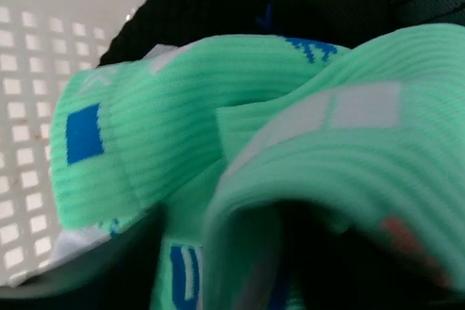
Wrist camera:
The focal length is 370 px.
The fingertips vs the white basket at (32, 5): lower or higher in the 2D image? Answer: In the 2D image, the fingertips appear lower than the white basket at (32, 5).
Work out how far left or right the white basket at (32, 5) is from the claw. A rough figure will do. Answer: Best guess: 9 centimeters left.
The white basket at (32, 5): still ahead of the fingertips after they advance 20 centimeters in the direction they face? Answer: no
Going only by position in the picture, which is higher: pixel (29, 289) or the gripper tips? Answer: In the picture, the gripper tips appear higher than pixel (29, 289).
